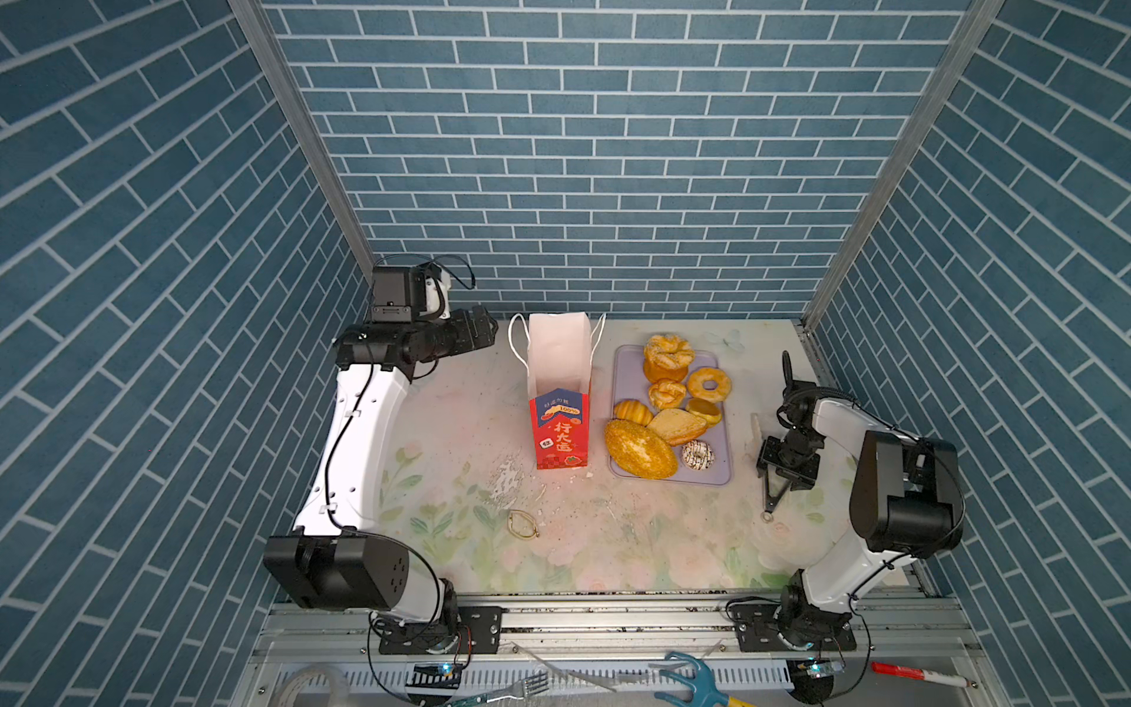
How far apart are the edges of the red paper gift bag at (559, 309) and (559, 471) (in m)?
0.348
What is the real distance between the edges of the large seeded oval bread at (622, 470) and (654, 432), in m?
0.105
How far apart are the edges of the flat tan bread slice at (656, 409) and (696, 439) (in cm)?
11.2
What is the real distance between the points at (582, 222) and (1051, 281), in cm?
82.4
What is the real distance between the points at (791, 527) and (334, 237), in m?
1.185
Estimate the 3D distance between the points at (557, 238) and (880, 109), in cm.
71.8
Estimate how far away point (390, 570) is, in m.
0.452
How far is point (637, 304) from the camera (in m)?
1.249
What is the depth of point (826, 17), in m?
0.743
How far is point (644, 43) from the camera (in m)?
0.764
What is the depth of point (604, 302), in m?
1.236
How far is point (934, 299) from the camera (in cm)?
83.4
